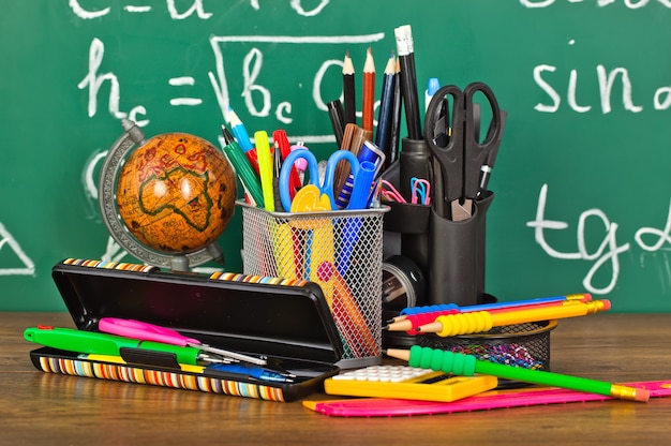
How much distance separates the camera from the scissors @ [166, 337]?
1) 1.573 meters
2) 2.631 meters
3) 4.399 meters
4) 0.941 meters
4)
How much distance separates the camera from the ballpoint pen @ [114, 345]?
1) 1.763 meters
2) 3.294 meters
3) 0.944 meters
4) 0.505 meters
3)
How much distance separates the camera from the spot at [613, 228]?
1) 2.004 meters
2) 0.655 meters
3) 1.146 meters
3)
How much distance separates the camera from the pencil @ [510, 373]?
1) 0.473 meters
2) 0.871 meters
2)
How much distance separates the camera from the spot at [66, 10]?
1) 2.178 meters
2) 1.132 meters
2)
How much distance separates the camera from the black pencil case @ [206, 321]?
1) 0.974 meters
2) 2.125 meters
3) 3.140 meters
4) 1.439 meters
1)
